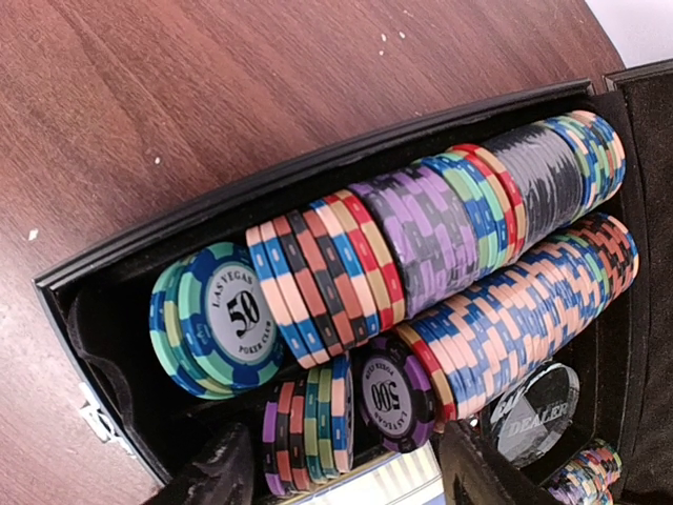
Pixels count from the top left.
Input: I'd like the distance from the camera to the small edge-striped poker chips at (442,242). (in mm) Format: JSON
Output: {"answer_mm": 83}
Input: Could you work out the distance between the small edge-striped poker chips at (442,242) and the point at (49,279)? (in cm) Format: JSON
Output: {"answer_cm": 9.8}
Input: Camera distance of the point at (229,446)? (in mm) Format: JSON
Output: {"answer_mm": 79}
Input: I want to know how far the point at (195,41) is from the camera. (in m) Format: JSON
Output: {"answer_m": 0.100}
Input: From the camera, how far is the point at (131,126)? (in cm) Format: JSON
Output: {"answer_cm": 9.8}
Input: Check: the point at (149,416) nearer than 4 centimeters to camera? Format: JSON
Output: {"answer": false}
